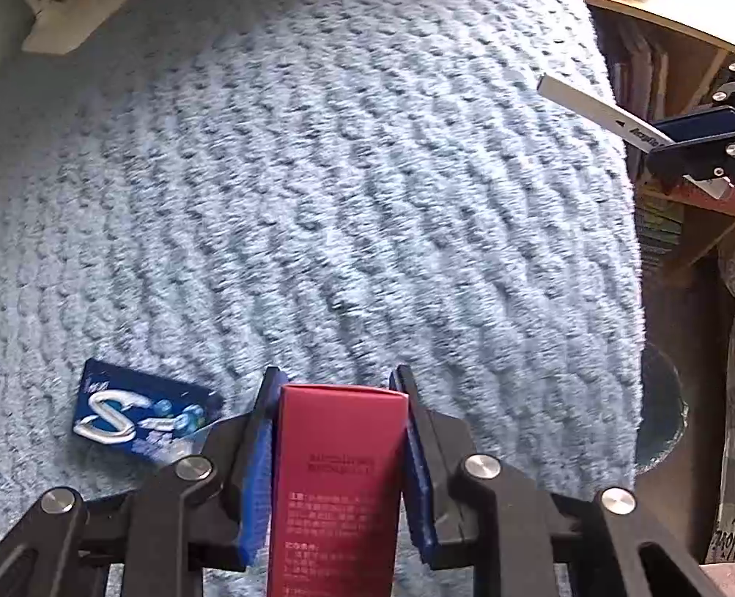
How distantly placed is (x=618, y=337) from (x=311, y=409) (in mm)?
215

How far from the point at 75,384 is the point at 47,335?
0.151 ft

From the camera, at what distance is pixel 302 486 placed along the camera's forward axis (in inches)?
3.54

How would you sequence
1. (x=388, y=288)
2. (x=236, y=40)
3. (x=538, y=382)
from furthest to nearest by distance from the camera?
(x=236, y=40) → (x=388, y=288) → (x=538, y=382)

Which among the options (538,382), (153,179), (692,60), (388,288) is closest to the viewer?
(538,382)

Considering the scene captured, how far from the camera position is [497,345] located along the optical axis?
239mm

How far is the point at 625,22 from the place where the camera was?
1.583 ft

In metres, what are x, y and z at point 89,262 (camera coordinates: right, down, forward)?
(-0.191, -0.023, 0.270)

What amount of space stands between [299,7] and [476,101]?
196mm

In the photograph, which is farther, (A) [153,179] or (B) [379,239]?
(A) [153,179]

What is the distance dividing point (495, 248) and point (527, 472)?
0.129m

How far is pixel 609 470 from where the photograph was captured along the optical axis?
212mm

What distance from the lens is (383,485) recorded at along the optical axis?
0.091 meters

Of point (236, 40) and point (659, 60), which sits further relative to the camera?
point (659, 60)

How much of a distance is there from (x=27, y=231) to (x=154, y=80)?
16.9 cm

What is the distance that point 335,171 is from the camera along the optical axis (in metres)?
0.283

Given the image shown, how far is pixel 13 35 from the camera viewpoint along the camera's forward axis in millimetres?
391

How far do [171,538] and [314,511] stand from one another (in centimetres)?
3.8

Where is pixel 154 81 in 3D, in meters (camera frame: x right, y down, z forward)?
(-0.183, -0.188, 0.329)

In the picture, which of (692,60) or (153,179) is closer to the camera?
(153,179)

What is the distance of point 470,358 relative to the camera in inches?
9.36

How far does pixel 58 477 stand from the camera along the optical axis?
218 mm

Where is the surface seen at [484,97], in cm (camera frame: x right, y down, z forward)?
(8.8, -14.6, 30.2)
